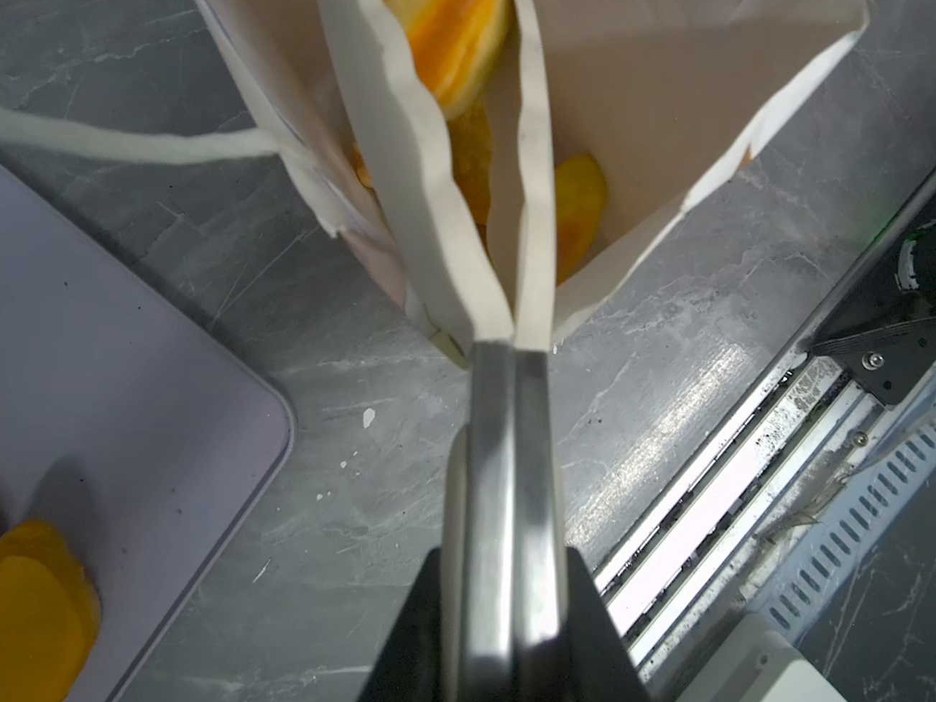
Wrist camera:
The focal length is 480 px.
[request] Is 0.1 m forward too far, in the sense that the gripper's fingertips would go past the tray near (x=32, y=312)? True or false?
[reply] false
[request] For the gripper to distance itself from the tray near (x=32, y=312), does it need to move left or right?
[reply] right
